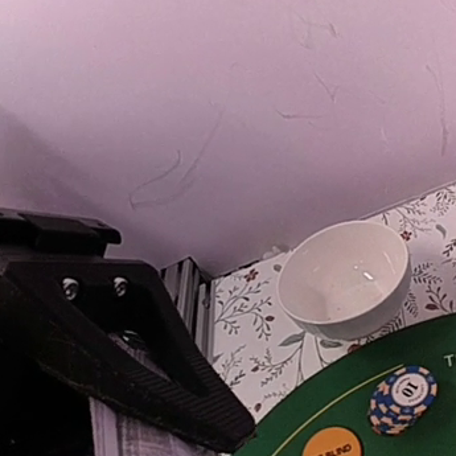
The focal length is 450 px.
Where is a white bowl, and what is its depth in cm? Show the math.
Location: (342, 286)
Opposite edges: (300, 327), (395, 232)
Size in the image = √((395 - 300)² + (327 - 232)²) = 134 px
Physical size ≈ 11.6 cm
Distance from the camera = focal length · physical size / size in the image = 450 · 11.6 / 134 = 39.0 cm
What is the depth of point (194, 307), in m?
0.537
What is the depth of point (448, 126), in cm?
50.3
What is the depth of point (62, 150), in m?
0.489
